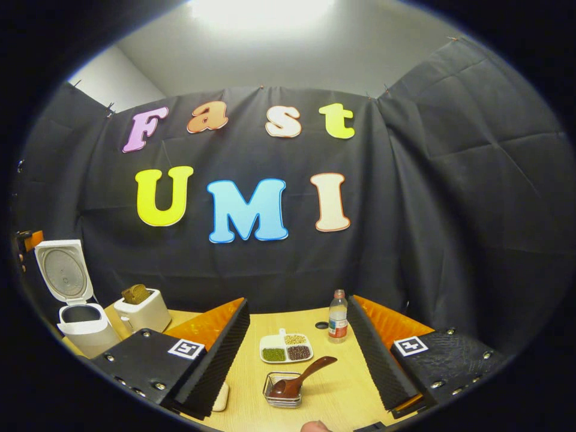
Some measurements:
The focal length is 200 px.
- camera-to-sectioned bean tray near x=286, y=348 distance: 43.5 cm
- point x=181, y=328 distance from lens: 8.5 cm
- direct distance point x=181, y=328–the sectioned bean tray near x=286, y=348: 50.4 cm
- distance camera to point x=170, y=210: 75.2 cm
- point x=280, y=136 z distance from camera: 87.2 cm
